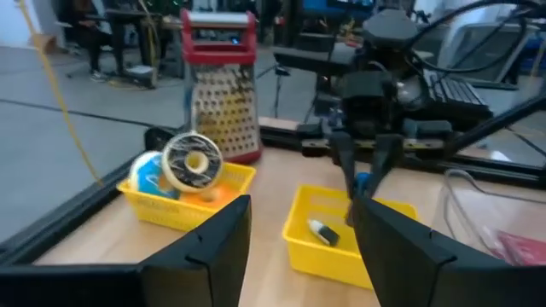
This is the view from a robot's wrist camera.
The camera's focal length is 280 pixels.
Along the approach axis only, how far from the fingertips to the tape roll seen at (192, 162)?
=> 0.255 meters
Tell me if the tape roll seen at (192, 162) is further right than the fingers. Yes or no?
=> no
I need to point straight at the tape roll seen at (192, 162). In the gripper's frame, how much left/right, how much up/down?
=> left: 0.125 meters, then down: 0.081 meters
